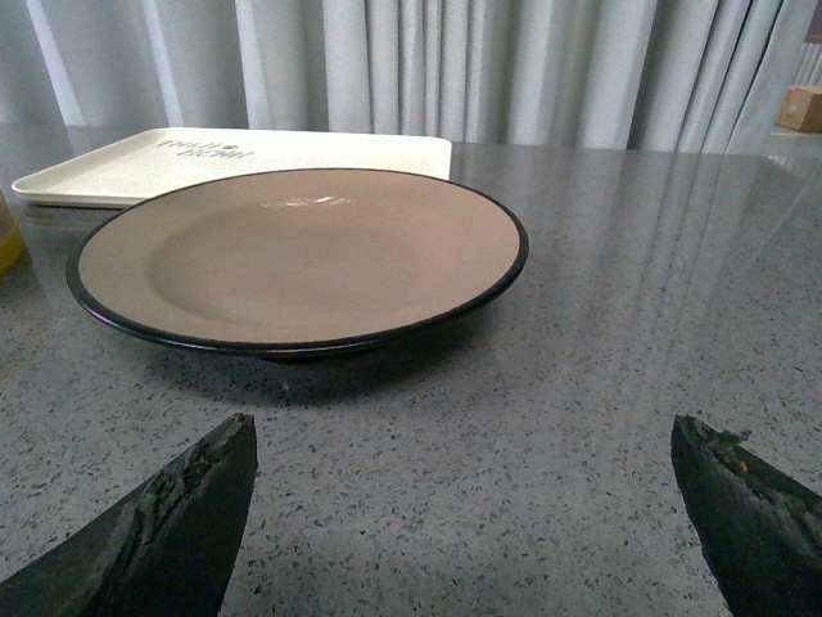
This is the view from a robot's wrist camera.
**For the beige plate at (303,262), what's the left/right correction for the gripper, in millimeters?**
72 to the left

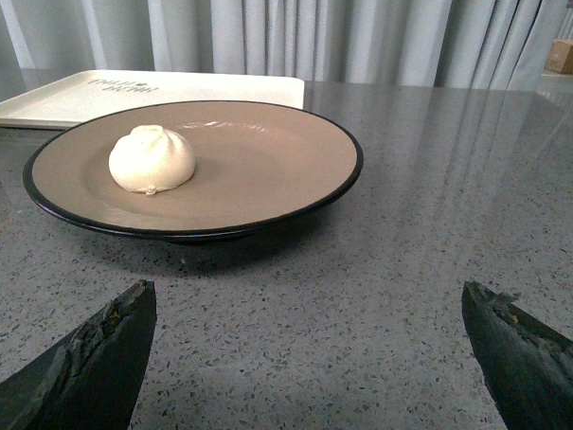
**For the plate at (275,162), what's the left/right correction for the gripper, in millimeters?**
5 to the left

